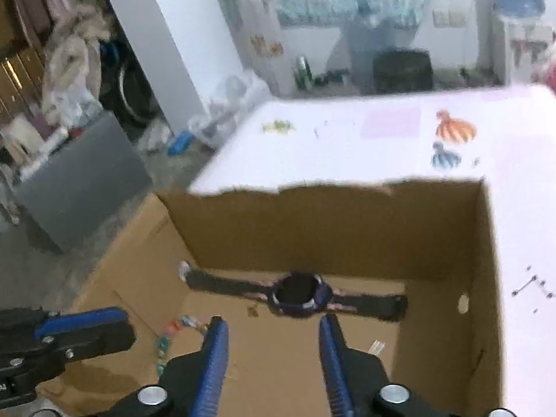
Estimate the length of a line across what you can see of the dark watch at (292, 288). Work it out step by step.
Real size ≈ 4.4 cm
Opposite edges: (291, 317), (294, 271)
Apparent size = √((294 − 291)² + (317 − 271)²) = 46 px
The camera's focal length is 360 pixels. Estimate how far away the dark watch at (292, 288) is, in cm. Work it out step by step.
Depth = focal length × real size ÷ apparent size = 360 × 4.4 ÷ 46 = 34.4 cm
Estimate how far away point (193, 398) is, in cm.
8.1
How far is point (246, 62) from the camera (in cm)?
184.9
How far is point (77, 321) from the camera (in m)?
0.183
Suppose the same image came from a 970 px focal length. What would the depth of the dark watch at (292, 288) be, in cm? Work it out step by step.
Depth = focal length × real size ÷ apparent size = 970 × 4.4 ÷ 46 = 92.8 cm
